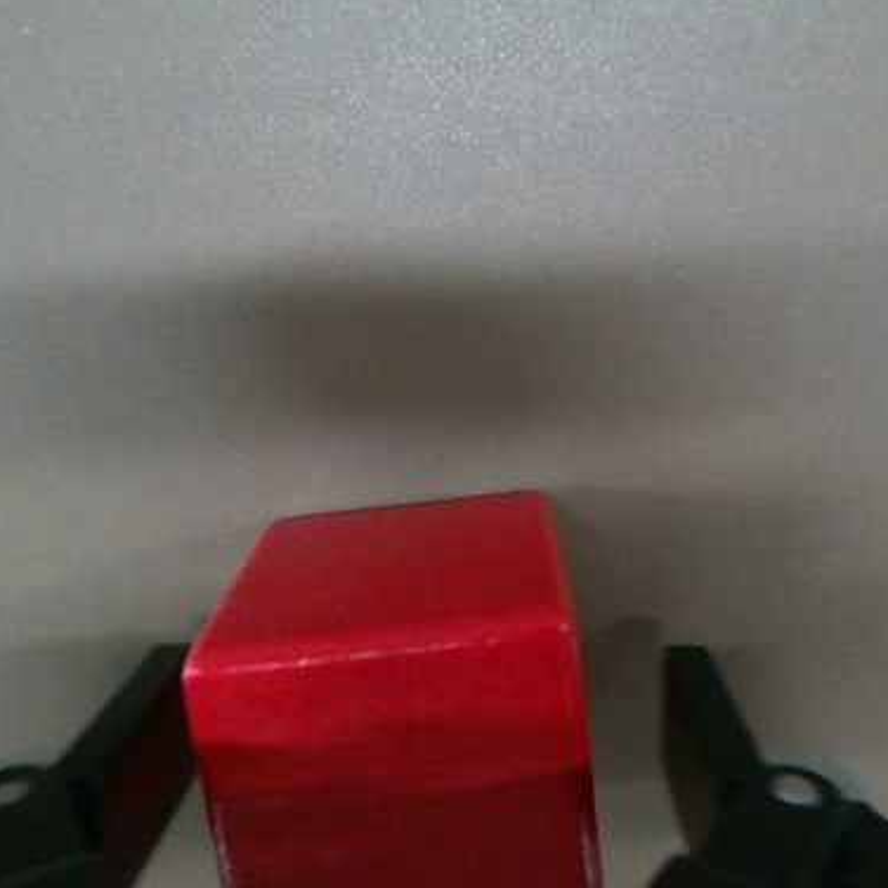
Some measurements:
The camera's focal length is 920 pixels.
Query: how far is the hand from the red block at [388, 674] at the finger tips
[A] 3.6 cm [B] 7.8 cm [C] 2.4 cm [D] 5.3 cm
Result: [D]
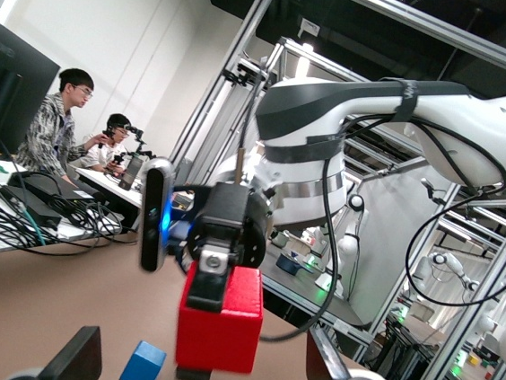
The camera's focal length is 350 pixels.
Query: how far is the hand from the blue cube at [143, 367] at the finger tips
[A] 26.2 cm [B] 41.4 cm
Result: [B]
